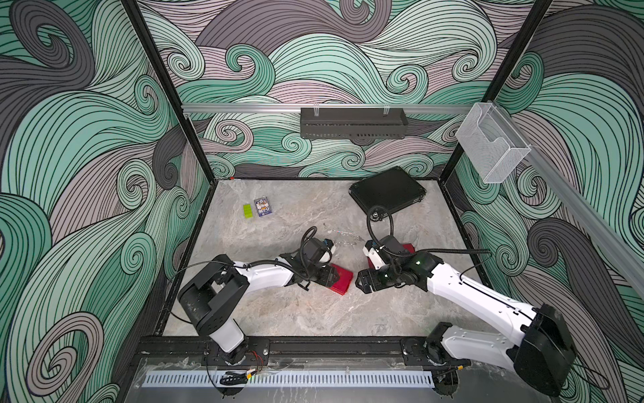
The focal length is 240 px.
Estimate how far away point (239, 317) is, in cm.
81.7
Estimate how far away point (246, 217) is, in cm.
108.7
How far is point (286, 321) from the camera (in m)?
0.810
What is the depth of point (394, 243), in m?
0.636
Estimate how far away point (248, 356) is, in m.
0.732
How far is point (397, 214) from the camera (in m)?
1.098
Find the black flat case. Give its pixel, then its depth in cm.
(379, 193), 112.3 cm
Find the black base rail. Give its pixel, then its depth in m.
(297, 352), 0.760 m
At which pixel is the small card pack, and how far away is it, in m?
(263, 207), 1.104 m
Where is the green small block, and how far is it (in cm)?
(247, 208), 109.6 cm
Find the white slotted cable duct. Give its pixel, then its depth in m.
(347, 378), 0.710 m
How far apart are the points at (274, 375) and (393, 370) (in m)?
0.353
